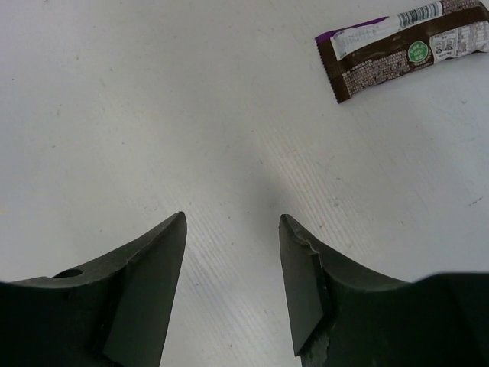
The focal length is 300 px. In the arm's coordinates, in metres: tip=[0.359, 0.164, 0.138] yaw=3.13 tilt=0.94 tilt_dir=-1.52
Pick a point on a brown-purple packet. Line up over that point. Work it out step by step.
Brown-purple packet: pixel (364, 55)
Spot straight below the gripper: (249, 213)
Offset right in the image ≈ 0.094 m
Offset up in the image ≈ 0.132 m
Image right, in the arm's axes = (cos(yaw), sin(yaw)) = (cos(3.13), sin(3.13)) = (-1.000, 0.012)
Image up, in the arm's axes = (-sin(yaw), cos(yaw)) = (-0.012, -1.000)
Move = offset right * image right + offset up * image up = 0.094 * (-1.000, 0.012) + 0.132 * (-0.012, -1.000) = (-0.096, -0.131) m
Target = tip + move = (0.359, 0.164) + (-0.096, -0.131) = (0.263, 0.033) m
Length of the move = sqrt((-0.096)^2 + (-0.131)^2) = 0.162 m
Already lined up (within 0.02 m)? 0.162 >= 0.02, so no
